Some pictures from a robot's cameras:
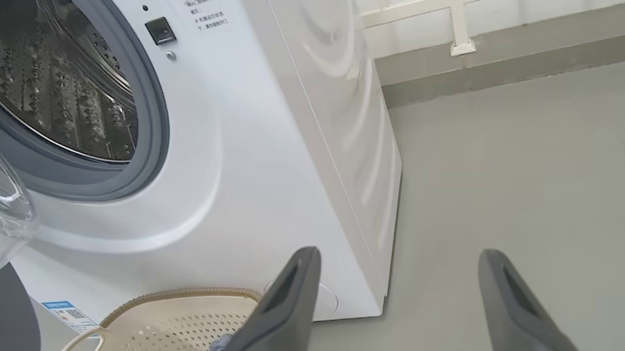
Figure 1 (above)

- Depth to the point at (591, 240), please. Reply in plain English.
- The point at (591, 240) sits about 54.2 cm away.
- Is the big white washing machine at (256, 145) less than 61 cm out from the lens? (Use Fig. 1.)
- Yep
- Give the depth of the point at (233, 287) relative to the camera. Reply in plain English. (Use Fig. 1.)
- Roughly 59.6 cm from the viewpoint.
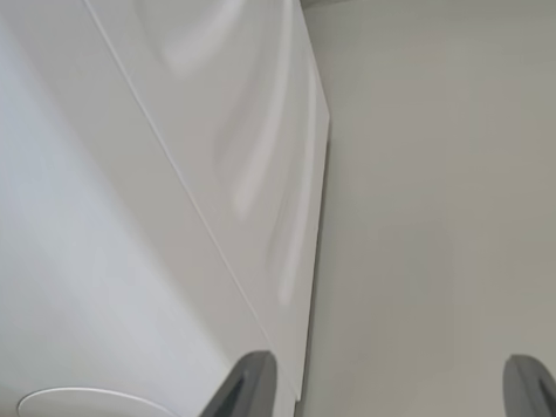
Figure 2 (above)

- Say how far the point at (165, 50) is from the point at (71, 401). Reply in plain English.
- Close to 21.2 cm.
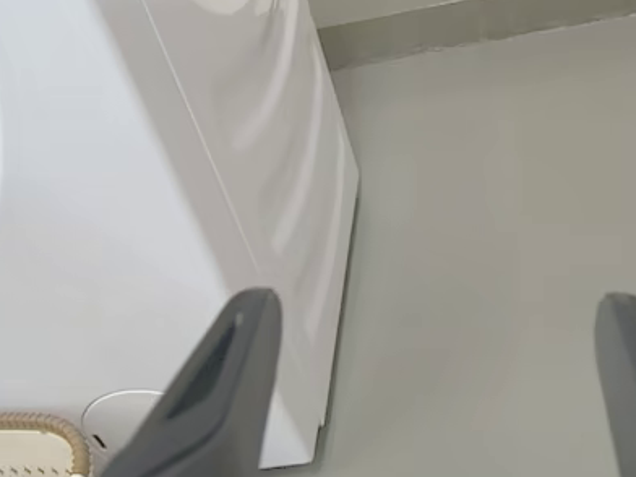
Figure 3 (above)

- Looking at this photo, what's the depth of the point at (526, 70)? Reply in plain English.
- The camera is 104.5 cm from the point at (526, 70).
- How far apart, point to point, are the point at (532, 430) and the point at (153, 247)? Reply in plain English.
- They're about 31.7 cm apart.
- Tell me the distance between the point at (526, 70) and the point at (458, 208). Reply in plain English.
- That's roughly 30.0 cm.
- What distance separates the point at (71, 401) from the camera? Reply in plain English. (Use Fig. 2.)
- About 35.8 cm from the camera.
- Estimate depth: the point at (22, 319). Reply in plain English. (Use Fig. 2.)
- About 30.2 cm from the camera.
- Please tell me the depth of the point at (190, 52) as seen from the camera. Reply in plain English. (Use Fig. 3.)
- Depth: 51.2 cm.
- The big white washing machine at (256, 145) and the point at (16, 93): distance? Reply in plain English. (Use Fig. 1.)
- Looks like 40.6 cm.
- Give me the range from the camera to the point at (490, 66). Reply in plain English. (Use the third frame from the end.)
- 100.7 cm, roughly.
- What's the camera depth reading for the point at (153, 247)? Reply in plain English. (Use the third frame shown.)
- Around 50.5 cm.
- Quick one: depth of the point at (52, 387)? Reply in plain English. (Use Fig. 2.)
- Looks like 34.8 cm.
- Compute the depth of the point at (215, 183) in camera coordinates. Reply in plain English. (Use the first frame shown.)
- That's 48.7 cm.
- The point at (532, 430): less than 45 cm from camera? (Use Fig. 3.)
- Nope
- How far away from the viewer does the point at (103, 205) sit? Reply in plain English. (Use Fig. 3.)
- The depth is 48.9 cm.
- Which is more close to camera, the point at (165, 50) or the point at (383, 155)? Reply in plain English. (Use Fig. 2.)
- The point at (165, 50), it seems.
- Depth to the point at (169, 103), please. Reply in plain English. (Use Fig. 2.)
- Around 28.6 cm.
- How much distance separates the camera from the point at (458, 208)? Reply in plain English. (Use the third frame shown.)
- Approximately 85.5 cm.
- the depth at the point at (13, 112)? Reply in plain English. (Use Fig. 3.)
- Its depth is about 45.6 cm.
